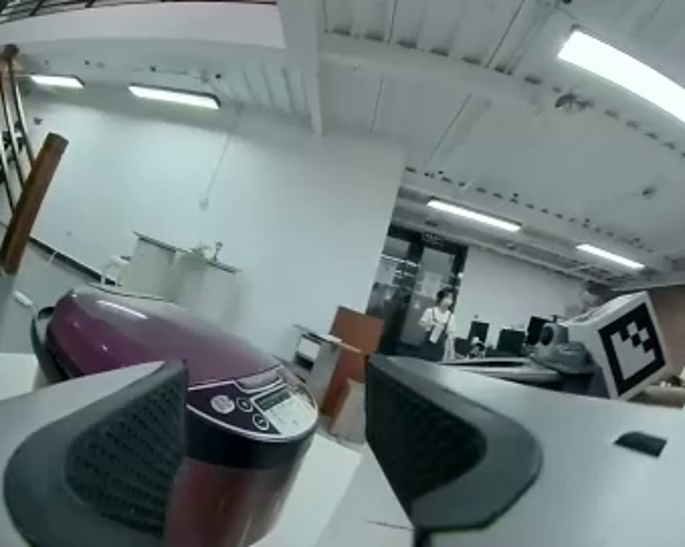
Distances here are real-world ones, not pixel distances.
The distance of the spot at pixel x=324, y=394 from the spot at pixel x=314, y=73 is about 2.68 metres.
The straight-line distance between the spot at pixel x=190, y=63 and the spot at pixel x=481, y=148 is 3.14 metres.
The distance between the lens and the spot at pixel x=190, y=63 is 2.37 metres.
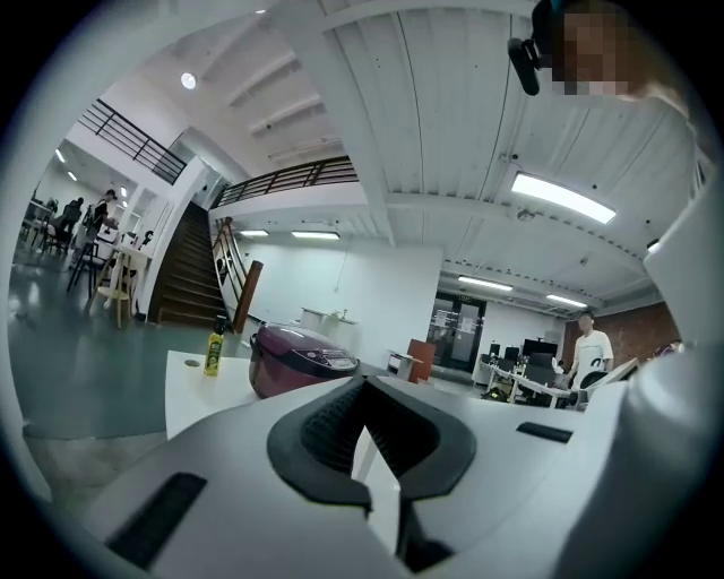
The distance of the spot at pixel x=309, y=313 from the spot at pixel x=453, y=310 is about 4.32 metres.
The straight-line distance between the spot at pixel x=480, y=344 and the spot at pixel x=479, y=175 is 4.64 metres.
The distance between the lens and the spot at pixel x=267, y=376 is 0.39 metres.
